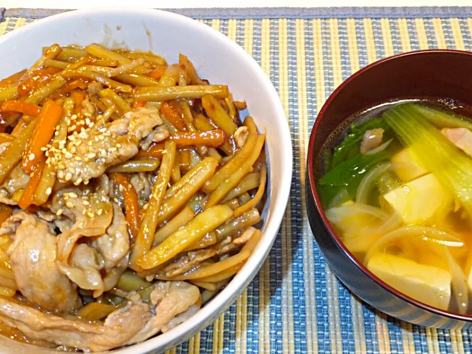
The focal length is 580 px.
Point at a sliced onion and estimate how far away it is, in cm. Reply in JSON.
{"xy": [415, 233], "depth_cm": 29.8}
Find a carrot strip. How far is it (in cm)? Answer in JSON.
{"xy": [41, 135], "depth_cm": 26.5}
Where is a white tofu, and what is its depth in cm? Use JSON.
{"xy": [413, 279], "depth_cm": 27.8}
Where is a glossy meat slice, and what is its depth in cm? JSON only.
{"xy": [75, 328], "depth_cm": 24.9}
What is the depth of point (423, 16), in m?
0.399
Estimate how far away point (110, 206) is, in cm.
26.4
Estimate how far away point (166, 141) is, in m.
0.272
